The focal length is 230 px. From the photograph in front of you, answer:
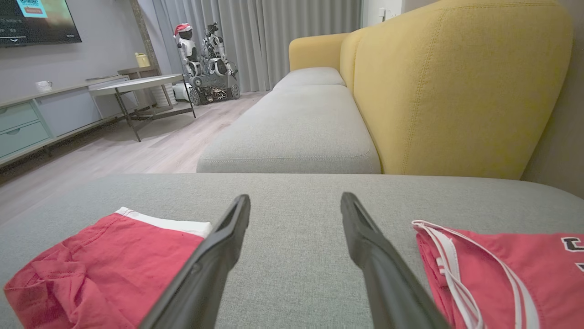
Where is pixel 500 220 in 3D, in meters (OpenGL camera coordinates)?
(0.287, -0.052, -0.301)

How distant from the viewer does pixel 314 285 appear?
0.237 meters

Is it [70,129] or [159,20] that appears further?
[159,20]

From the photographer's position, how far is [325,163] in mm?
619

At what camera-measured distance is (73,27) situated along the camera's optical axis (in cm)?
205.5

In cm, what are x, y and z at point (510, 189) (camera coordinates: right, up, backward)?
(37.7, -1.2, -37.5)

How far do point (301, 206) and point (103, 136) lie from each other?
2770mm

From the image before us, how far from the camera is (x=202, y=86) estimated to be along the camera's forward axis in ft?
10.350

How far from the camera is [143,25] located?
279.7 centimetres

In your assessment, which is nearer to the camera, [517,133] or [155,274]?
[155,274]

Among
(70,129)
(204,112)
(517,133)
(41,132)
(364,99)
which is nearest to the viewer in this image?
(517,133)

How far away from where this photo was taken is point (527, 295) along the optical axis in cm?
18.6

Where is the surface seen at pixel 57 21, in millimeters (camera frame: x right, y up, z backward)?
(-2164, 1483, -1904)

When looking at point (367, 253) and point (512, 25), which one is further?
point (512, 25)

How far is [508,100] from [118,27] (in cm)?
366.2

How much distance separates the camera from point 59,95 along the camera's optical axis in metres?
1.805

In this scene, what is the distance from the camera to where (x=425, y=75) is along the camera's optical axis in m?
0.451

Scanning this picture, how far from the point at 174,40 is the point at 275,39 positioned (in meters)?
1.554

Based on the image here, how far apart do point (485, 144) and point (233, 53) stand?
3.782 meters

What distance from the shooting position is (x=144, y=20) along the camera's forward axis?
292.2 cm

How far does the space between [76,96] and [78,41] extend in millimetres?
669

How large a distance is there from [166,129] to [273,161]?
2.082 metres

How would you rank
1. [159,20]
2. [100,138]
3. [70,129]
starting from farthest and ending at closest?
[159,20]
[100,138]
[70,129]
